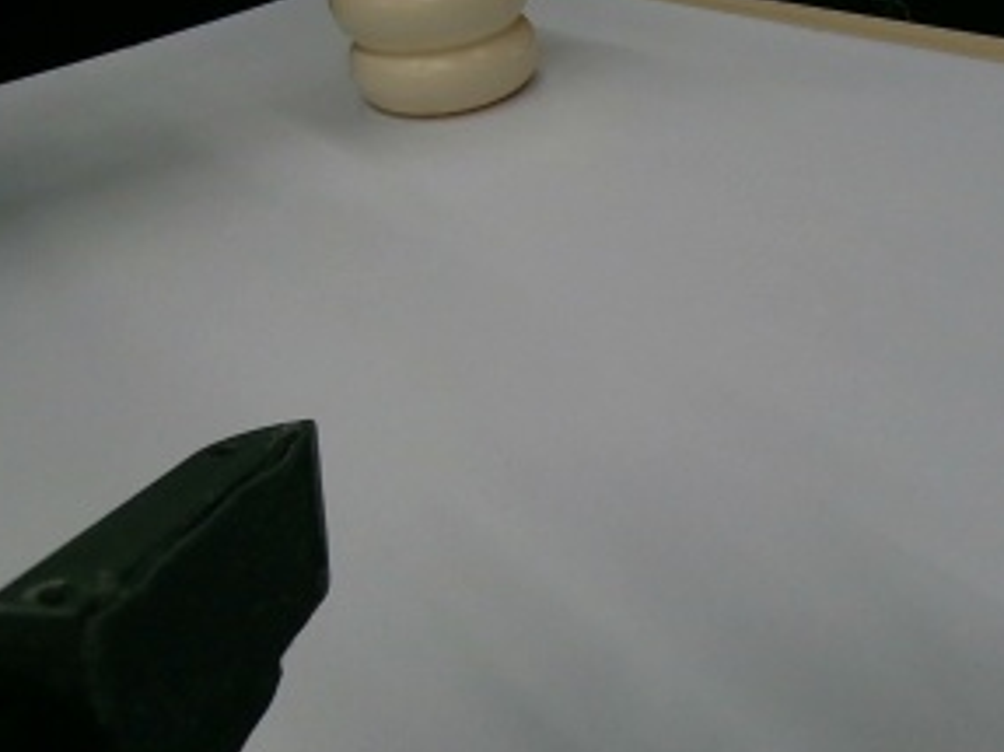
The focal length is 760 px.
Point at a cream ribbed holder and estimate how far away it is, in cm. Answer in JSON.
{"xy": [435, 26], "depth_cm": 36.6}
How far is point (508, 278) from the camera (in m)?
0.285
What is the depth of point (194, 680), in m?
0.066
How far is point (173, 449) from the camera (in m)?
0.232
